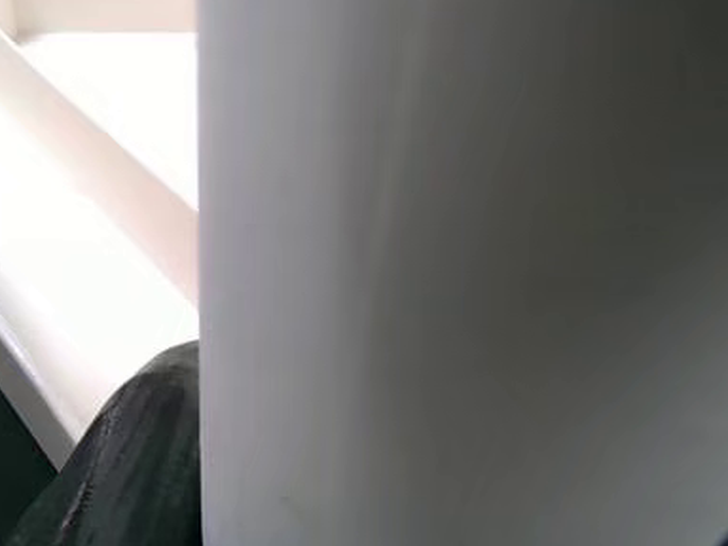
[request] does the point at (78, 279) sit closer to the lens than the point at (154, 399) does
Yes or no?
[reply] No.
[request] I'd like the distance from the camera to the point at (131, 296).
[reply] That's 6.4 inches.
[request] Compute the depth of the point at (169, 298) in camera coordinates.
[reply] The point at (169, 298) sits about 6.4 inches away.
[request] How far is the point at (33, 201) located from the point at (154, 399)?
[reply] Best guess: 5.3 inches.
[request] i need the depth for the point at (162, 486)
[reply] 2.4 inches.
